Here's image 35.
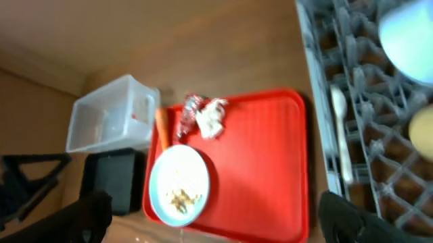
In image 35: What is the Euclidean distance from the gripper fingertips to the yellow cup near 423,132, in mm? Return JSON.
{"value_mm": 282}
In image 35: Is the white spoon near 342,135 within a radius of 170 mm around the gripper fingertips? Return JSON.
{"value": false}
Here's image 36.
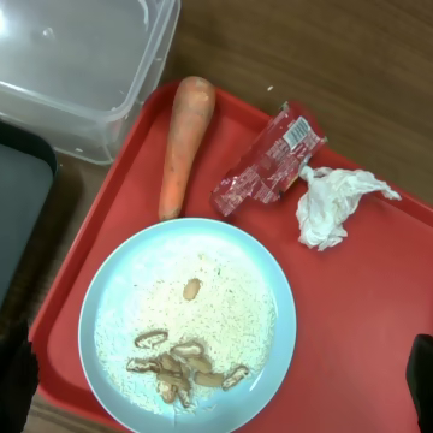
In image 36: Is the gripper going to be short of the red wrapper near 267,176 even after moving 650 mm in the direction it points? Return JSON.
{"value": false}
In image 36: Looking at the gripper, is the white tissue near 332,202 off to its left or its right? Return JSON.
{"value": "right"}
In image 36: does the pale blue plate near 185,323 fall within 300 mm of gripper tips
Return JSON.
{"value": true}
